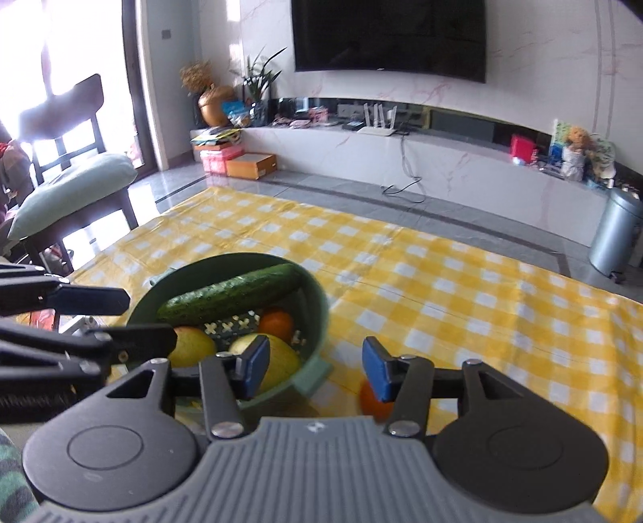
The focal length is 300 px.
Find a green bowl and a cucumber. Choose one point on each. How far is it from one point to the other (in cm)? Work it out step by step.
Green bowl: pixel (306, 304), depth ≈ 31.3 cm
Cucumber: pixel (255, 289), depth ≈ 28.9 cm
Offset in the image plane ≈ 5.2 cm
Depth offset = 31.3 − 28.9 = 2.4 cm
Distance = √(offset in the image plane² + depth offset²) = √(5.2² + 2.4²) = 5.7 cm
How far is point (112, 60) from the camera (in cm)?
166.1
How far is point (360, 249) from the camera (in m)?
0.476
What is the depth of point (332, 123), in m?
1.829
